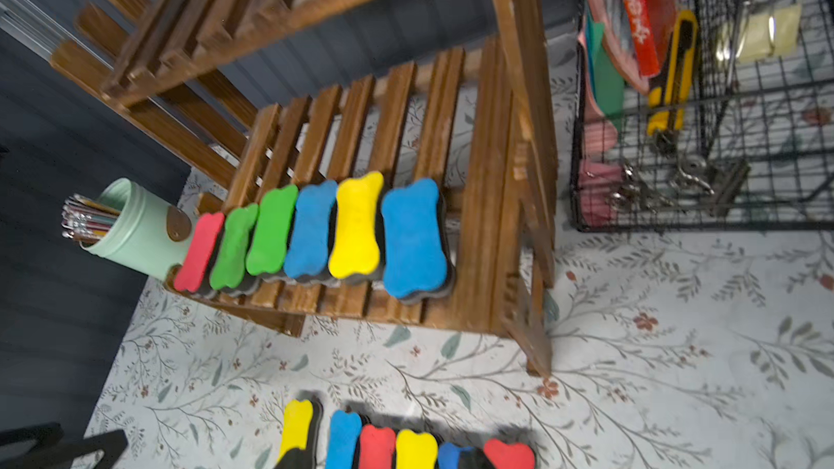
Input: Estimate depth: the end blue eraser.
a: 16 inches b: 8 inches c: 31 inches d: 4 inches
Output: b
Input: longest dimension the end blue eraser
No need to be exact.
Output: 3 inches
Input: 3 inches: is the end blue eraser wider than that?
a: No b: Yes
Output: a
